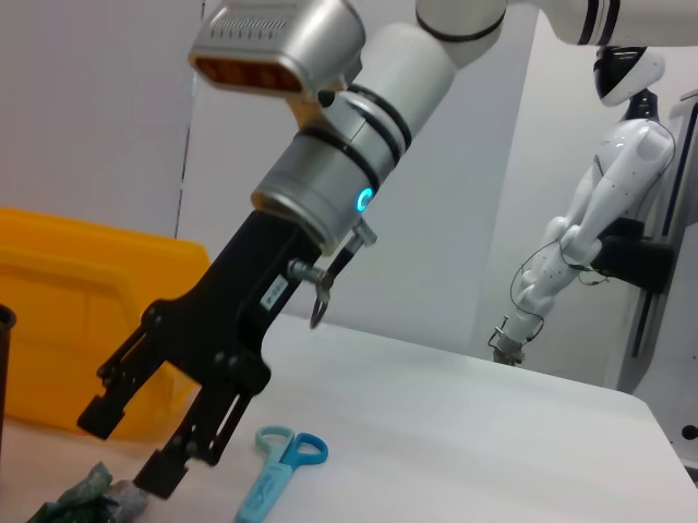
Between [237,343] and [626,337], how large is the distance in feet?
6.513

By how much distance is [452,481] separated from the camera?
0.478 meters

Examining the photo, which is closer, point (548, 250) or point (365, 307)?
point (365, 307)

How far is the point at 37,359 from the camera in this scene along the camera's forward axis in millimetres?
439

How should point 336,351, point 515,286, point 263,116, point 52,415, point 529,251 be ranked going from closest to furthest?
point 52,415
point 336,351
point 263,116
point 515,286
point 529,251

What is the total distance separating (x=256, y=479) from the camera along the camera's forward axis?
0.415 m

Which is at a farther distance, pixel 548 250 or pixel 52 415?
pixel 548 250

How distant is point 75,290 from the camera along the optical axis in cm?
42.2

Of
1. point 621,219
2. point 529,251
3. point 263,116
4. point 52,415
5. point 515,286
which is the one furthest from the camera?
point 529,251

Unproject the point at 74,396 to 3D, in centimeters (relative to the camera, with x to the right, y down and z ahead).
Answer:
(-17.6, 8.7, 44.2)

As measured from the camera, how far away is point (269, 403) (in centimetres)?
55.7

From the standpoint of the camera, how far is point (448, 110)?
2.600 feet

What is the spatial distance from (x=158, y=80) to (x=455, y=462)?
0.538 meters

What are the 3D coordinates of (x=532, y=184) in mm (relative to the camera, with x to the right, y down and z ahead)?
(707, -295, 2470)

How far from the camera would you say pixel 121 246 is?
0.548 metres

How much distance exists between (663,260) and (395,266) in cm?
145.1

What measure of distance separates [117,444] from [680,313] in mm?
1888

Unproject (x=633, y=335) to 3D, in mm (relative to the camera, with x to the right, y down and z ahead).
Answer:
(888, 217, 2046)

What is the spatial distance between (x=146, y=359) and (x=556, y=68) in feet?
7.685

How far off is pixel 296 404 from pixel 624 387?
5.834ft

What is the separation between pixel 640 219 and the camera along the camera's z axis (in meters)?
1.979

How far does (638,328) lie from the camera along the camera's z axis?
2042mm
